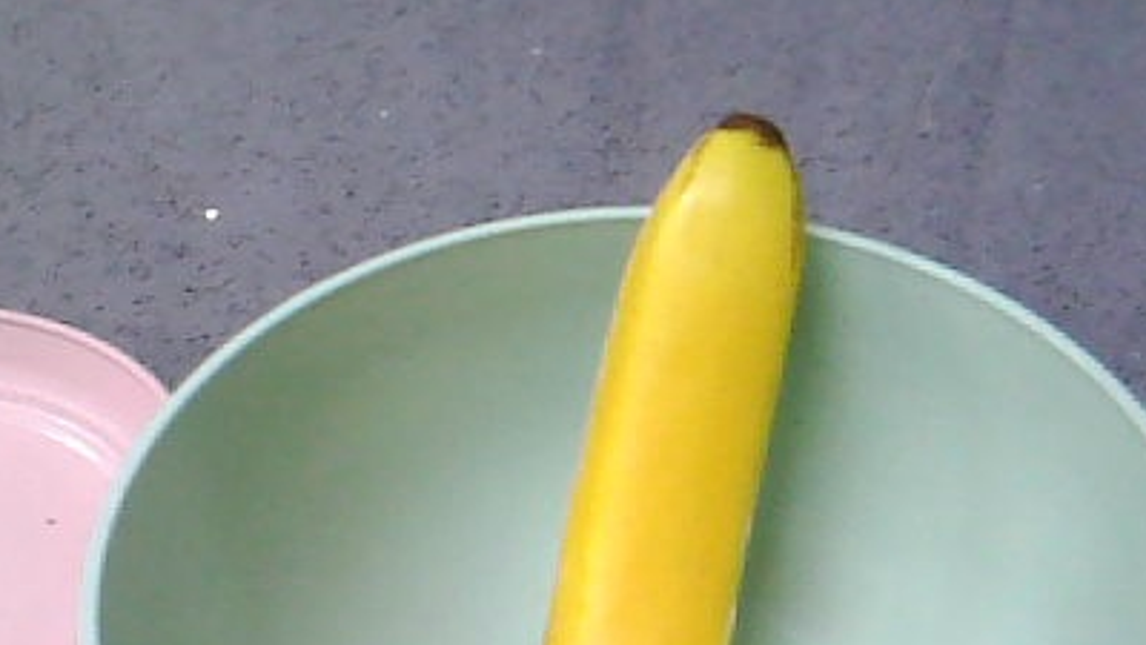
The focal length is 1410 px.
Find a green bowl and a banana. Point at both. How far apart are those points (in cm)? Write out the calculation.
Green bowl: at (986, 637), depth ~ 30.6 cm
Banana: at (691, 365), depth ~ 28.7 cm
Gap in the image plane ~ 8.7 cm
Depth gap = 30.6 - 28.7 = 1.9 cm
Distance = sqrt(gap in the image plane**2 + depth gap**2) = sqrt(8.7**2 + 1.9**2) = 8.9 cm
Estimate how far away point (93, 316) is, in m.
0.450
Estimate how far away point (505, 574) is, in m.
0.342
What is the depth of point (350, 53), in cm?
56.7
